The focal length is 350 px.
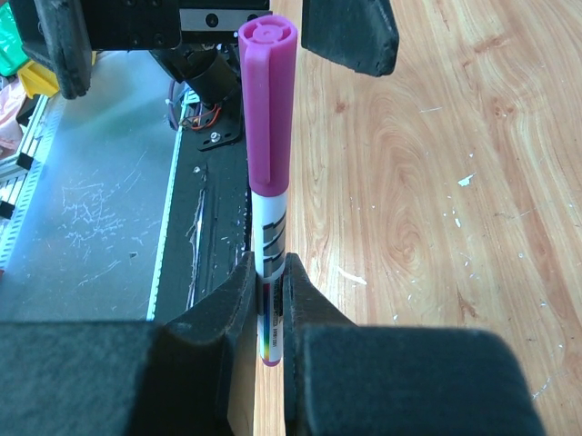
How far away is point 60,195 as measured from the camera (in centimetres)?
61.0

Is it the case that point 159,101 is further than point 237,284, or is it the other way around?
point 159,101

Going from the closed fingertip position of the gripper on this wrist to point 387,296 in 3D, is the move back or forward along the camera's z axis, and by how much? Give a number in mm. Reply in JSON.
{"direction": "forward", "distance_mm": 162}

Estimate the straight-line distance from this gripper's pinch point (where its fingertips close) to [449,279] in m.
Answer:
0.207

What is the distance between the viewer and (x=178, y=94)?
58.3cm

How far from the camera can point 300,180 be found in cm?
40.6

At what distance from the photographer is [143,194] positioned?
511 mm

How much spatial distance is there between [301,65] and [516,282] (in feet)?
1.226

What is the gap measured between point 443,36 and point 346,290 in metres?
0.314

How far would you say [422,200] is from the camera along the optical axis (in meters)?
0.335

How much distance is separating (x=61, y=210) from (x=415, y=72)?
0.579m

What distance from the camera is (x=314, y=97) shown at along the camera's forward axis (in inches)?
17.82

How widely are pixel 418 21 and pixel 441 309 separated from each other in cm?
34.9

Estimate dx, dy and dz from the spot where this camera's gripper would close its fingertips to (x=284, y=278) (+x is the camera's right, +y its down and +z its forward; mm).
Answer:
(5, 1, -34)

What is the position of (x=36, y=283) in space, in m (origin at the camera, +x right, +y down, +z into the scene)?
(-0.380, 0.103, 0.529)

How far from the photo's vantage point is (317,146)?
1.367ft

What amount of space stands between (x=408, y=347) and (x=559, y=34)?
448 millimetres

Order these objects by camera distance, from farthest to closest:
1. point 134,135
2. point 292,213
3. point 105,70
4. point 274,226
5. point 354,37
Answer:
point 105,70
point 134,135
point 292,213
point 354,37
point 274,226

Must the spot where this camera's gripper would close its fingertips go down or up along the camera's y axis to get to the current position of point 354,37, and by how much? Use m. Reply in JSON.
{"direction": "up", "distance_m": 0.084}

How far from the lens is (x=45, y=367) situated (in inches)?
1.25

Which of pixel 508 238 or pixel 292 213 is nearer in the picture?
pixel 508 238

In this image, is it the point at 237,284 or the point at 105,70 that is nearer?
the point at 237,284

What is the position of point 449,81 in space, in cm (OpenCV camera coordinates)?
(17.3, -14.5, 37.8)

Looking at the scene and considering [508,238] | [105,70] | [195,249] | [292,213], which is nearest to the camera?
[508,238]

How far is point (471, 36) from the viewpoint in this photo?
390mm

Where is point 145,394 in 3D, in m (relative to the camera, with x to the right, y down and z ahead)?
(-0.013, 0.017, 0.032)

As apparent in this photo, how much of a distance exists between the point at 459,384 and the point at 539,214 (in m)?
0.320
